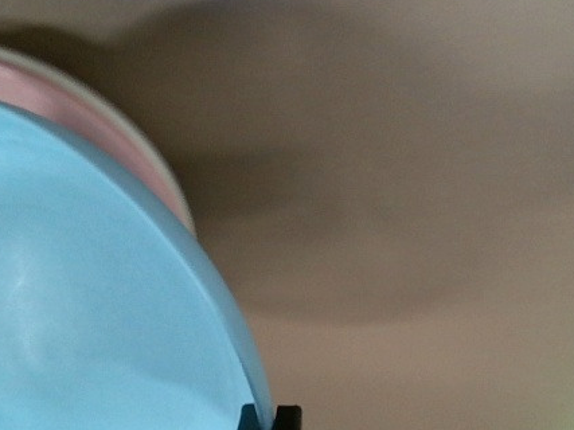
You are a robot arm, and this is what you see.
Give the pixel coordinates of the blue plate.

(36, 320)

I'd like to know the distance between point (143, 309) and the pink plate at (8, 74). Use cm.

Roughly 13.0 cm

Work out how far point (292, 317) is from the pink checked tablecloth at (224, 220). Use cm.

Pink checked tablecloth not found

